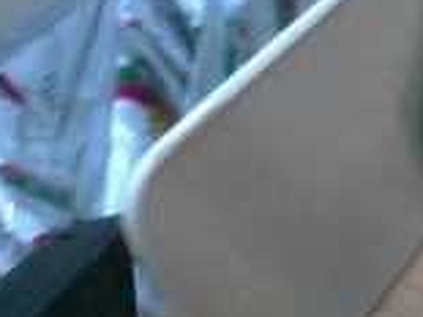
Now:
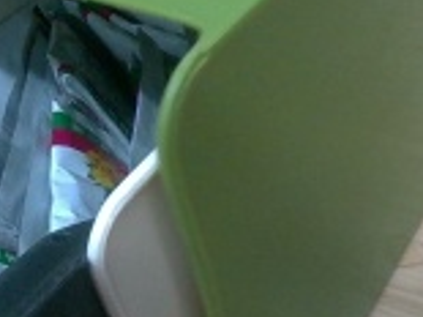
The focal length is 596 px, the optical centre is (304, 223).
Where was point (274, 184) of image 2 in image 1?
out of view
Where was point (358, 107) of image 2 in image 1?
out of view
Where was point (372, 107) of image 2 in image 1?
out of view
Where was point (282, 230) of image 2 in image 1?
out of view
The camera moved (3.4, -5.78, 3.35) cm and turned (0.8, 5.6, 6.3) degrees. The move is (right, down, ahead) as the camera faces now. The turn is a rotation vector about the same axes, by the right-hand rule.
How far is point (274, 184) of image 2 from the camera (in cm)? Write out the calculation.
In image 1: out of view, so can't triangulate
Depth by eye ≈ 10.8 cm
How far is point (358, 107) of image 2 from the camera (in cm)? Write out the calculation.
In image 1: out of view, so can't triangulate
Depth by eye ≈ 13.1 cm
